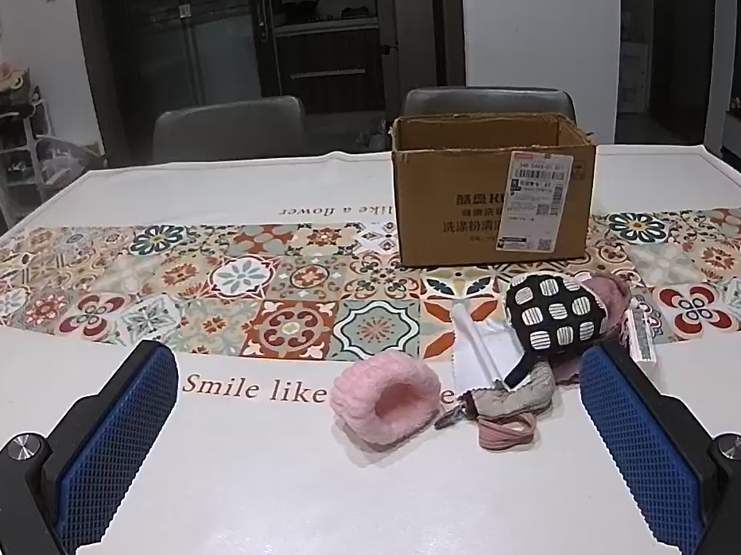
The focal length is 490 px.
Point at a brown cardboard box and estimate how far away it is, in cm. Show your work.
Location: (452, 162)
Edges: (395, 192), (593, 183)
Size in the image = √((593 - 395)² + (192 - 183)²) = 198 px
Physical size ≈ 23.2 cm
Distance from the camera = focal length × physical size / size in the image = 490 × 23.2 / 198 = 57.4 cm
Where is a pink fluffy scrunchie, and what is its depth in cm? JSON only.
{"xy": [386, 398], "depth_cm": 36.0}
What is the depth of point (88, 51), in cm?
176.4
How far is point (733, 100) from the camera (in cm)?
228.9
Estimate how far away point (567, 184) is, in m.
0.533
